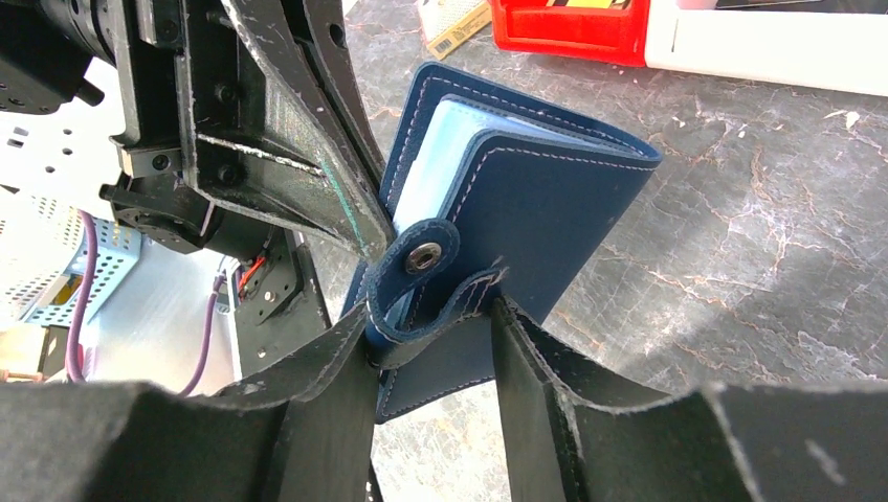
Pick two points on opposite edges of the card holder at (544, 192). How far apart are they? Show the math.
Actual size ≈ 10.6 cm
Edge pixels: (437, 398), (543, 103)
Size in the image = √((543 - 437)² + (398 - 103)²) = 313 px
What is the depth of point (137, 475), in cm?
3.3
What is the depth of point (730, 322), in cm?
20.9
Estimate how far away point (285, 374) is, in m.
0.08
